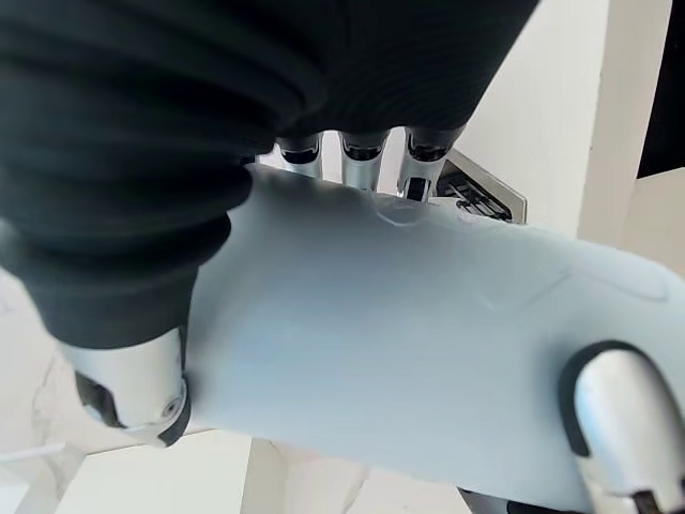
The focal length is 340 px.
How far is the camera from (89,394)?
7.3 centimetres

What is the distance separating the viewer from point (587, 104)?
27.3 cm

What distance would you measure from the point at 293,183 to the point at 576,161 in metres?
0.32

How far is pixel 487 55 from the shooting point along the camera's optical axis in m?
0.07

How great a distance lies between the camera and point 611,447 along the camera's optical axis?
8.0cm

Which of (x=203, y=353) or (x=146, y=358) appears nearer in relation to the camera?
(x=146, y=358)

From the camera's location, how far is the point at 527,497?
0.310 ft

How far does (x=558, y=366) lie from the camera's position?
0.315ft

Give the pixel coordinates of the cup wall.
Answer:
(408, 322)

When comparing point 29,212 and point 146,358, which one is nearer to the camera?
point 29,212

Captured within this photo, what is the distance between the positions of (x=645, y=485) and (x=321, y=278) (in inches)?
3.50

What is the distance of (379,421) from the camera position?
0.317ft

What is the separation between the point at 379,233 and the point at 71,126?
0.08 m

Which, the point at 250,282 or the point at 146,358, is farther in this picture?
the point at 250,282

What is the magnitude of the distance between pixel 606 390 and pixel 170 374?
108 millimetres

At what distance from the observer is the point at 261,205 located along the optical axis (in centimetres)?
9.8

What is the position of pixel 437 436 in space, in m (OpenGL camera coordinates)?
(0.032, -0.046, -0.096)

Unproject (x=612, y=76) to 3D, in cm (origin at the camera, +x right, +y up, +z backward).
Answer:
(20.6, 14.1, -23.8)
